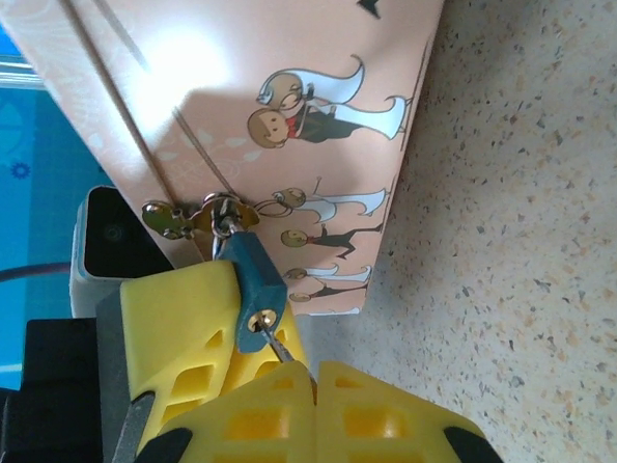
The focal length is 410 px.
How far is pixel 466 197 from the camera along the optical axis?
16.1cm

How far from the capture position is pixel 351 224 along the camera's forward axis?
0.14 meters

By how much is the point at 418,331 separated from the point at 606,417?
10.0 centimetres

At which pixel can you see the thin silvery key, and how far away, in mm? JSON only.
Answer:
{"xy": [277, 343], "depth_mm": 110}

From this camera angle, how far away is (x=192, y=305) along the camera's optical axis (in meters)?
0.11

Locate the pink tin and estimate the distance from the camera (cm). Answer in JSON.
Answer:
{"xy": [288, 62], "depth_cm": 8.7}

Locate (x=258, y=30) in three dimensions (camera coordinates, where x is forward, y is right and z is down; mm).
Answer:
(80, -10, -40)

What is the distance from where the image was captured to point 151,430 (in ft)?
0.36

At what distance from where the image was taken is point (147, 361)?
0.10 m

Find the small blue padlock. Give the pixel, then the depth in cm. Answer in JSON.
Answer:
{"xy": [252, 279], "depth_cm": 10.4}

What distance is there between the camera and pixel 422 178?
19.4 cm

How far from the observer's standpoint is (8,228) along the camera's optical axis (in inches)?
26.76

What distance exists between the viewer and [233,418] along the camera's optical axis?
0.07m

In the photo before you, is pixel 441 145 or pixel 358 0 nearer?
pixel 358 0

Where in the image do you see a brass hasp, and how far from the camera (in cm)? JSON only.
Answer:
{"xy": [168, 219], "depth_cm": 12.8}

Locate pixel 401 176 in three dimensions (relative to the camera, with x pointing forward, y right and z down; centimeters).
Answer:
(21.8, 5.0, -2.9)

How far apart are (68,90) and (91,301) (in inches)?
4.51

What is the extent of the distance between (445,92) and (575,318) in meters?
0.11

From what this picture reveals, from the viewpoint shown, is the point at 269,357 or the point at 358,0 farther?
the point at 269,357

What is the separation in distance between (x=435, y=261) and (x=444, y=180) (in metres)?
0.04
